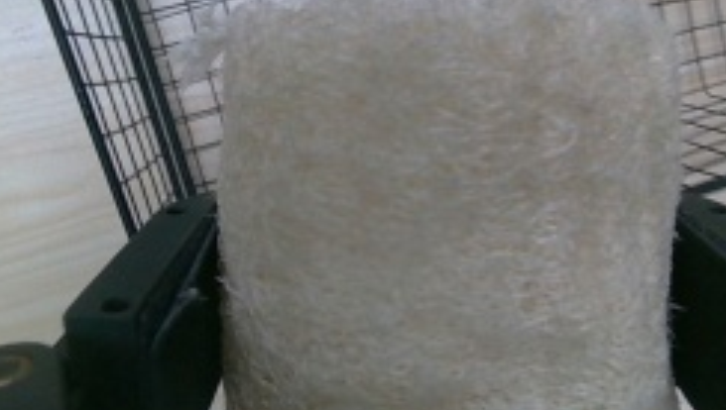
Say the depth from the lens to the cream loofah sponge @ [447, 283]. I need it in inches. about 2.8 inches
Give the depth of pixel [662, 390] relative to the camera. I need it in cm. about 7.6 centimetres
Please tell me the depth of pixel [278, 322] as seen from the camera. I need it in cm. about 7.6 centimetres
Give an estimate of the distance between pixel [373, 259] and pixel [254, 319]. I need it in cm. about 1.7 centimetres
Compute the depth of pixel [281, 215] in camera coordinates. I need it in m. about 0.074 metres
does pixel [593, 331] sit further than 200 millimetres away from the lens no
